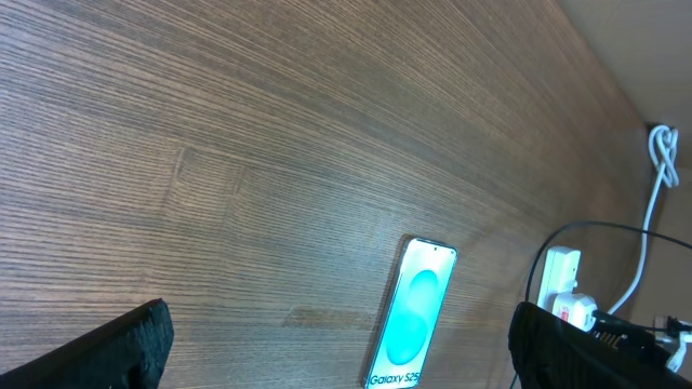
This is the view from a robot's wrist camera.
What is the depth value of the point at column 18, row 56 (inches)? 6.2 in
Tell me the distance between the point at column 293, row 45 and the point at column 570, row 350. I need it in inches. 8.6 in
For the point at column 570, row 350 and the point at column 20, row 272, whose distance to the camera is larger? the point at column 20, row 272
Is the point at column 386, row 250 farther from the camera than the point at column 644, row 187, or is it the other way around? the point at column 644, row 187
